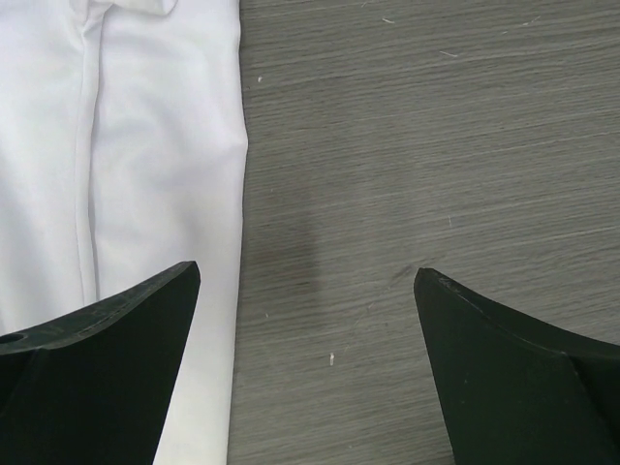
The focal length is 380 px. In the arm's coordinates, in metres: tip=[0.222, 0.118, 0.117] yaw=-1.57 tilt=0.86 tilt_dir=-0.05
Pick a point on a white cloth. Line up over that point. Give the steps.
White cloth: pixel (123, 142)
Where the gripper would land: (298, 256)
Gap right in the image ~ -0.112 m
Gap up in the image ~ 0.073 m
Image right, in the arm's axes = (cos(yaw), sin(yaw)) = (cos(-1.57), sin(-1.57)) = (0.001, -1.000)
Image up, in the arm's axes = (-sin(yaw), cos(yaw)) = (1.000, 0.001)
Move = gap right * image right + gap up * image up = -0.112 * (0.001, -1.000) + 0.073 * (1.000, 0.001) = (0.073, 0.112) m
Target = tip + move = (0.222, 0.118) + (0.073, 0.112) = (0.295, 0.230) m
Distance to move = sqrt(0.073**2 + 0.112**2) = 0.134 m
Lined up before the move (within 0.02 m)? 0.134 >= 0.02, so no
